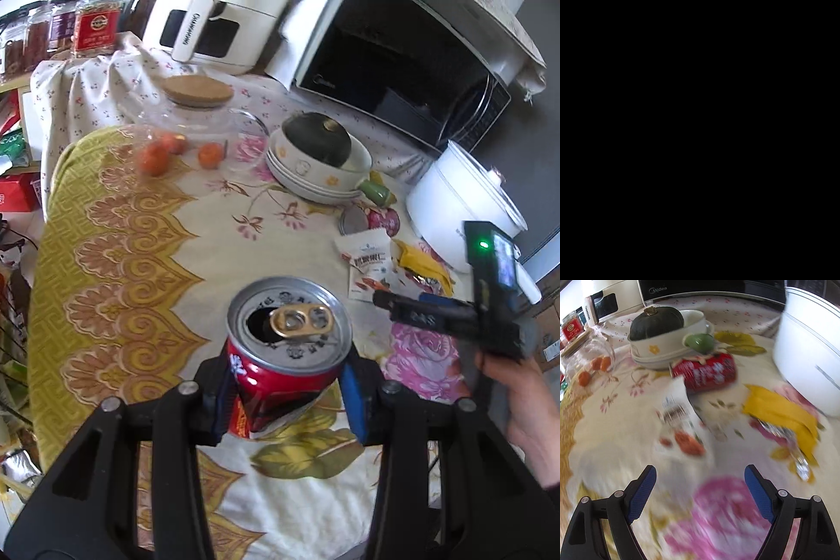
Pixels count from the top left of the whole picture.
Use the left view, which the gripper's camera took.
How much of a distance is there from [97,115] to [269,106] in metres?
0.30

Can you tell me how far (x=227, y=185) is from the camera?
13.04 inches

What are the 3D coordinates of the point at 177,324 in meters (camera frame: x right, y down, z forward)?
(-0.089, 0.039, 0.218)

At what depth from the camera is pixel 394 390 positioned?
75mm

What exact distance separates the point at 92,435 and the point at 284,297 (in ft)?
0.28

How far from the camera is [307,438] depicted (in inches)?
7.94

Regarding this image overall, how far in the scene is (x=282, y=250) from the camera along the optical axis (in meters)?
0.31

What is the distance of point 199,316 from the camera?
0.752ft

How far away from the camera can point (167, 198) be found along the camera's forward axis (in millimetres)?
285

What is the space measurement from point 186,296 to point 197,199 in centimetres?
13.2

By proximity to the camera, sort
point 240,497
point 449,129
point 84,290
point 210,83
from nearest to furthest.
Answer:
point 240,497, point 84,290, point 210,83, point 449,129

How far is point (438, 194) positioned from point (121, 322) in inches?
19.47

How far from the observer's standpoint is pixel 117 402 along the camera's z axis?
66mm

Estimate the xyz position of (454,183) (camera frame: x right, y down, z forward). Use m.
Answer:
(0.296, -0.162, 0.355)

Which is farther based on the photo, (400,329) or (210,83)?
(400,329)

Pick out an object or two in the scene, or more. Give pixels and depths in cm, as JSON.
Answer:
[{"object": "opened red aluminium drink can", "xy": [287, 344], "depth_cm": 9.0}, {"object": "floral-cloth bench", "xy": [136, 267], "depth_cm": 22.8}]

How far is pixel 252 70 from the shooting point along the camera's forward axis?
1.325 feet

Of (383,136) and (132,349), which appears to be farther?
(383,136)
